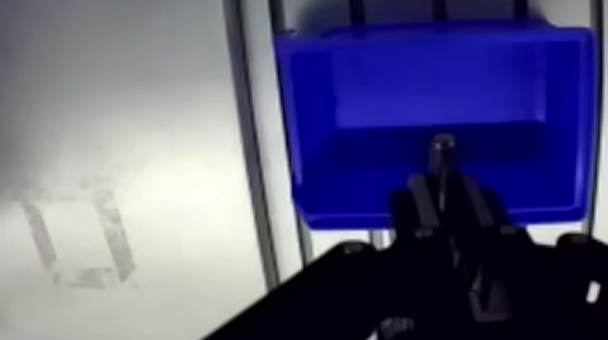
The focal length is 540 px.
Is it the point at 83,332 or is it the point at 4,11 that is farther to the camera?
the point at 83,332

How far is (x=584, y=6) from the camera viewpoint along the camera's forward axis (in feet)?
0.942

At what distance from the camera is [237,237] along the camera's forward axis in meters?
0.376

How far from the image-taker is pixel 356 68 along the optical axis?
1.078ft

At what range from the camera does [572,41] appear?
24.7 centimetres

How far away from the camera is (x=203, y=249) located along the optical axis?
386mm

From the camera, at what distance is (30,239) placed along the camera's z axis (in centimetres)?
42.0

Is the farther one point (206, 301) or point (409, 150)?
point (206, 301)

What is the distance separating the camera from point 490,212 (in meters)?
0.149

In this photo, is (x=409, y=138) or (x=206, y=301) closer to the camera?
(x=409, y=138)

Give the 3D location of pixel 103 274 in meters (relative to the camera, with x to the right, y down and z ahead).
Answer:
(-0.164, 0.086, 0.415)

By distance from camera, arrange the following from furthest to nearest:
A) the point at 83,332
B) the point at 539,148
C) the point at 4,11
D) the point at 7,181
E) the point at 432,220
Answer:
the point at 83,332 > the point at 7,181 > the point at 4,11 > the point at 539,148 > the point at 432,220

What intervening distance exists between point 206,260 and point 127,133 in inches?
4.22

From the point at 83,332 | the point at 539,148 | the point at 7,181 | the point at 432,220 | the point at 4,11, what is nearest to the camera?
the point at 432,220

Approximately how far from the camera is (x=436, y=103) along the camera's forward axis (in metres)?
0.326

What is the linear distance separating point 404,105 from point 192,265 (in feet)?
0.634

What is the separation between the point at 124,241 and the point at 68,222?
0.053 m

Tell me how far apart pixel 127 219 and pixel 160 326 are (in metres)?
0.099

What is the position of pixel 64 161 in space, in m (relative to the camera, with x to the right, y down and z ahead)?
(-0.182, -0.005, 0.383)

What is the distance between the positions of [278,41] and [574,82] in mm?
157

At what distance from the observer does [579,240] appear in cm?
12.6

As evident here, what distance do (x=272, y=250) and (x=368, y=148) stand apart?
0.112m

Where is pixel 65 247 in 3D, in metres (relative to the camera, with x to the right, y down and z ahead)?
(-0.197, 0.065, 0.413)
